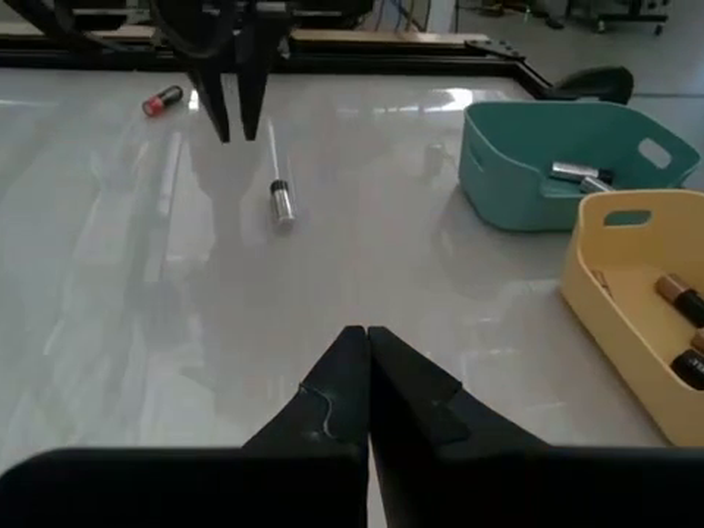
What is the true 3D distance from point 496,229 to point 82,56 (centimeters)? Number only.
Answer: 48.3
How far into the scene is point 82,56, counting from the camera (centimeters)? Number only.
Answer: 51.2
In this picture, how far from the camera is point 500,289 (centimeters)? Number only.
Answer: 31.2
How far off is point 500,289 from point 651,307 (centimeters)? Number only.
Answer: 9.3
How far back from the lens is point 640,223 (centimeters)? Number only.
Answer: 31.8
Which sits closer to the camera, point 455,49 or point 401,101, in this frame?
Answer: point 401,101
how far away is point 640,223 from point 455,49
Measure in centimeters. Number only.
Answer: 41.6
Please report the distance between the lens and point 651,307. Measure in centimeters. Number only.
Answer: 30.8
